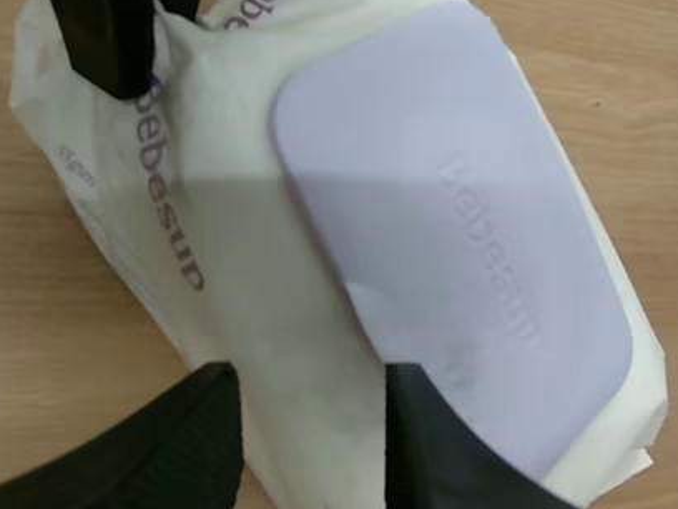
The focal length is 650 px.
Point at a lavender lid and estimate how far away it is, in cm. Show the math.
Pixel: (451, 228)
Edge pixels: (364, 41), (568, 450)
Size in the image = √((568 − 364)² + (450 − 41)²) = 457 px
Real size ≈ 11.0 cm
Distance = focal length × real size ÷ size in the image = 650 × 11.0 ÷ 457 = 15.6 cm
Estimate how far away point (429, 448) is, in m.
0.079
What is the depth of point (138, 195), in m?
0.144
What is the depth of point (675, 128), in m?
0.308
